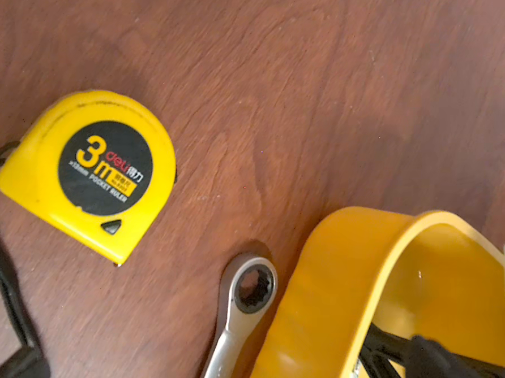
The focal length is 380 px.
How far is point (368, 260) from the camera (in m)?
0.176
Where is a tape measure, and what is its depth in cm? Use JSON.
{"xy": [90, 168], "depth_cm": 14.1}
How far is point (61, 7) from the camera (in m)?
0.155
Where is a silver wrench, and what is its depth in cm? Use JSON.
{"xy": [248, 281], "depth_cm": 21.4}
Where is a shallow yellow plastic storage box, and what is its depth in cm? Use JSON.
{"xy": [411, 274], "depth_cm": 27.6}
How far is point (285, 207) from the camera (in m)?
0.224
